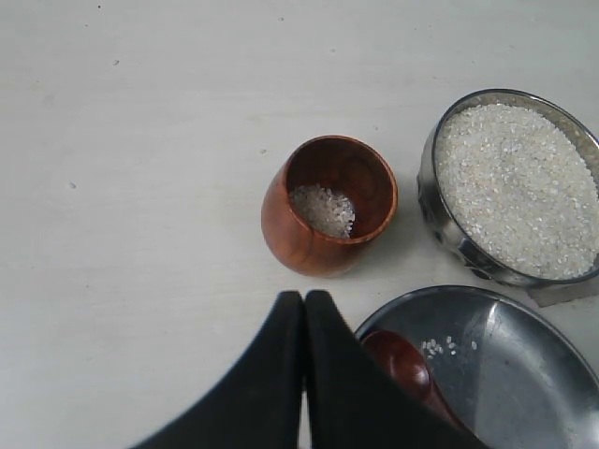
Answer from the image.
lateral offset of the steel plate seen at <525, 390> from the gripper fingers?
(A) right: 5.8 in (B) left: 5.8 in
A
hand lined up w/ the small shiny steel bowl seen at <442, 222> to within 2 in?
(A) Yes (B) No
B
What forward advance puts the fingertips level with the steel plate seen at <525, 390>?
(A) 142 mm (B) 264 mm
A
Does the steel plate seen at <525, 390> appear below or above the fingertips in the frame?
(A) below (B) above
A
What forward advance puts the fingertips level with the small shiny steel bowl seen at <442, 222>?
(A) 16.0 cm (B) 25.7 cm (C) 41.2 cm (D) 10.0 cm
A
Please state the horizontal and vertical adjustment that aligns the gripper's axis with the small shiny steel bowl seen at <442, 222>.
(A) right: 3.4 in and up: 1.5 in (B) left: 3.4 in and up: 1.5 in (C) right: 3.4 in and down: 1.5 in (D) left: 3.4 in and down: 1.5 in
C
